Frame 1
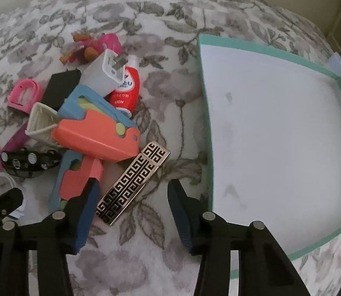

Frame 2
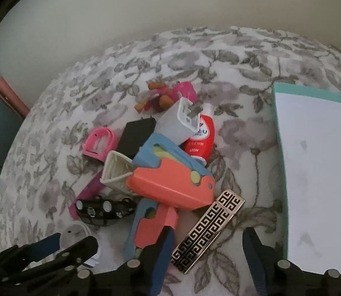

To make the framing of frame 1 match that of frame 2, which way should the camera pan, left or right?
Left.

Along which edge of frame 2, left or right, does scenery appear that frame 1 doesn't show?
Left.

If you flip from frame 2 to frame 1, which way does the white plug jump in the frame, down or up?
Up.

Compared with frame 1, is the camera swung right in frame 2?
No.

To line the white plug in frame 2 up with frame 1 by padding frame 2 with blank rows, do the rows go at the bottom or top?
Bottom.

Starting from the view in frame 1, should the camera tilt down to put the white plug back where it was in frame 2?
No.

